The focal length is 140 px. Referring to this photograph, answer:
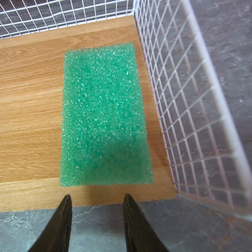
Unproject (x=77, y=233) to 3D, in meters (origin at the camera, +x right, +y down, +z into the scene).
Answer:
(-0.042, 0.086, 0.117)

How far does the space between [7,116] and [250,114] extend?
237 mm

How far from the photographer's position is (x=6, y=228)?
0.110 metres

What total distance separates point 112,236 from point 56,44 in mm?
194

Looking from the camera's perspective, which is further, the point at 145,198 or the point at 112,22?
the point at 112,22

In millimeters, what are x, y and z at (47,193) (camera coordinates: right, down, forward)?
(-66, 53, 109)

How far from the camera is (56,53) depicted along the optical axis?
150 millimetres

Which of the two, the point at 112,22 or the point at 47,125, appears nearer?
the point at 47,125

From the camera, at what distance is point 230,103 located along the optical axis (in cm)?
16.3

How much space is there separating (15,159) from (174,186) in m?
0.139

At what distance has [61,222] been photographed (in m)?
0.065

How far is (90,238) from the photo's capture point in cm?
11.7

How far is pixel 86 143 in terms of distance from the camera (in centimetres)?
10.5

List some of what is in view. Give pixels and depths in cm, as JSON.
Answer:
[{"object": "green sponge", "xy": [103, 113], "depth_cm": 11.3}]

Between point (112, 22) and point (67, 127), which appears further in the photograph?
point (112, 22)

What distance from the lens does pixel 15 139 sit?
11.8 cm

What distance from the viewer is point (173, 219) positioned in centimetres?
12.9

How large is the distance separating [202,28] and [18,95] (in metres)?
0.225
